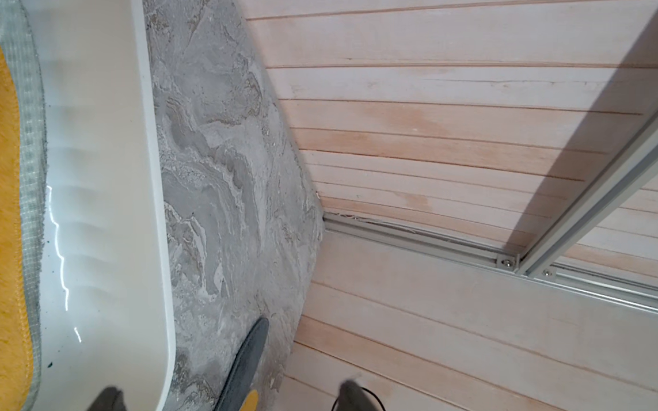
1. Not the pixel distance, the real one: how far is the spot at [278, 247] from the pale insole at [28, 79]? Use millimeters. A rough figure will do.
458mm
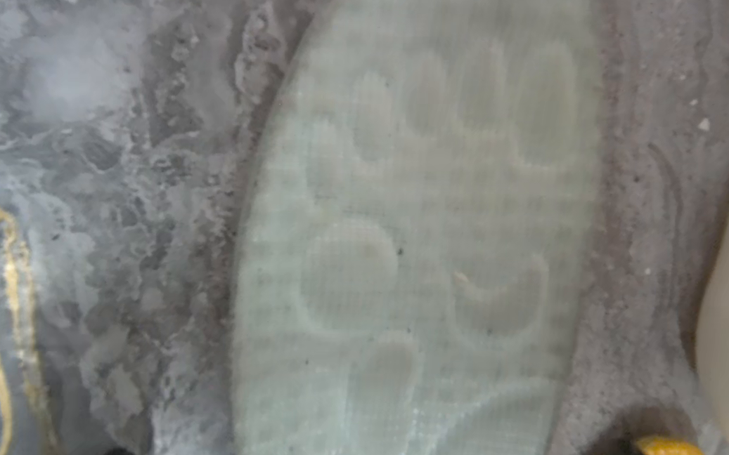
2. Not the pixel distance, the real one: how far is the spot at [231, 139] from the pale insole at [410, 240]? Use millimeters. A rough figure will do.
45mm
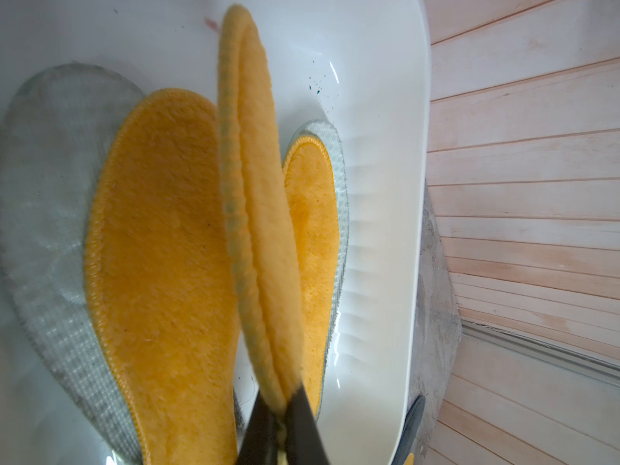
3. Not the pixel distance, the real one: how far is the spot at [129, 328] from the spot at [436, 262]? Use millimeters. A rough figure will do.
503mm
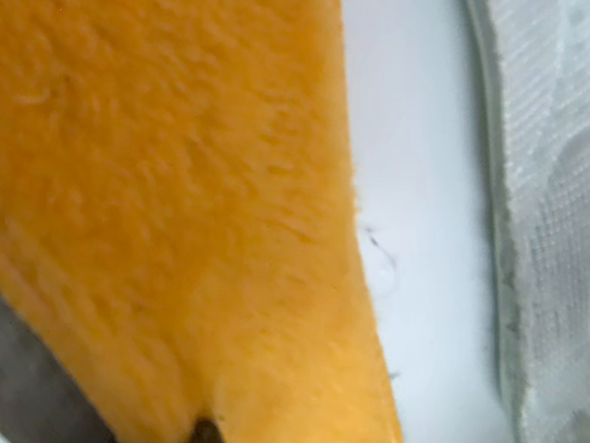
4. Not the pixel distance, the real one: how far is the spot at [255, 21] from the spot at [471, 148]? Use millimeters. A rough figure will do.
67mm
